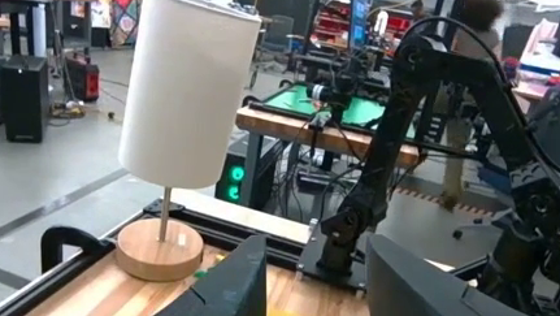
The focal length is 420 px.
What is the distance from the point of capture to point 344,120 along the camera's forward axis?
1.833 m

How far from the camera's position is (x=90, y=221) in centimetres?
243.9

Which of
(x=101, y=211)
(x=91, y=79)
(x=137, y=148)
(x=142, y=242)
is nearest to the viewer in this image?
(x=137, y=148)

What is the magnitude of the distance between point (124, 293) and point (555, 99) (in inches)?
120.24

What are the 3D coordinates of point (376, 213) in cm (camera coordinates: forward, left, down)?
(68.6, -15.7, 9.2)

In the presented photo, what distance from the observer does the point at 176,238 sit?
717mm

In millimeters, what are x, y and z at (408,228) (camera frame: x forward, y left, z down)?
(3003, -927, 506)

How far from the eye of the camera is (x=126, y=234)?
700mm

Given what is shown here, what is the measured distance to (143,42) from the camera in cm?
54.0

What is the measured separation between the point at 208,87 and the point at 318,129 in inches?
48.55

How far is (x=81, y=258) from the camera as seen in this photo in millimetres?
656

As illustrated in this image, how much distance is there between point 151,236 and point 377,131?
41.3cm

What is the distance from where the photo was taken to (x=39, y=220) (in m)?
2.345

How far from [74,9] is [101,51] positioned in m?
0.965

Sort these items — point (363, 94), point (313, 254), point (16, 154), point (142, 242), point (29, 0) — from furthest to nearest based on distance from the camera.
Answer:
point (29, 0)
point (16, 154)
point (363, 94)
point (313, 254)
point (142, 242)

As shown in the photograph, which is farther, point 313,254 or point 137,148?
point 313,254

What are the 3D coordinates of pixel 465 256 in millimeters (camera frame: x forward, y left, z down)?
(2747, -1235, 656)

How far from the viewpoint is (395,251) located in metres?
0.092

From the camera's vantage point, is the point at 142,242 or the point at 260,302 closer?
the point at 260,302

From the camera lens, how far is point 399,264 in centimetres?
8.4

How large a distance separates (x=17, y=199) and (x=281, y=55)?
3.721 m

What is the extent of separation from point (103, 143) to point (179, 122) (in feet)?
11.081
